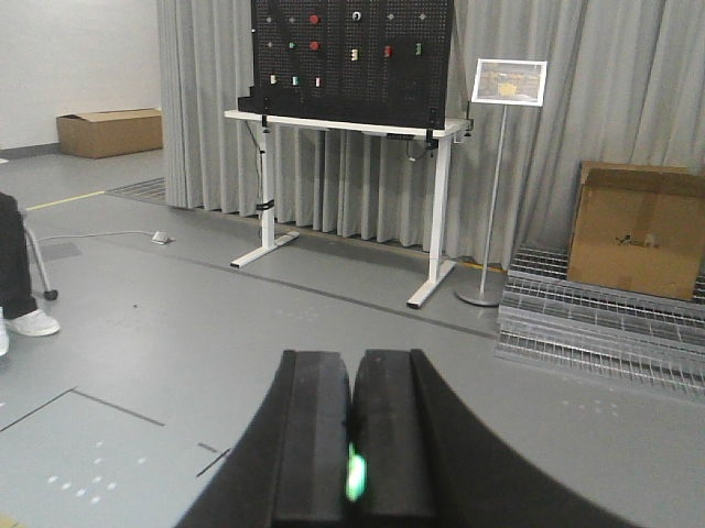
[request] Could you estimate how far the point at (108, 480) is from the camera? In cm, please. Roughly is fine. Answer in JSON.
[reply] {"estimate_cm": 147}
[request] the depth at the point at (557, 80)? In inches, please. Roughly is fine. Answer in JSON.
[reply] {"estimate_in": 106}
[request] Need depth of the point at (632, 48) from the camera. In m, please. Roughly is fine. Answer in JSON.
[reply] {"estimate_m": 2.55}
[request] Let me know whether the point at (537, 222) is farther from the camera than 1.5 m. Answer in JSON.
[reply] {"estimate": true}
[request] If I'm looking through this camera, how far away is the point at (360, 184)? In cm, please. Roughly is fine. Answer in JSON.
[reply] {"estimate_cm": 327}
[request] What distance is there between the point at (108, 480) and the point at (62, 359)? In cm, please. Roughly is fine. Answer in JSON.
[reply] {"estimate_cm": 72}
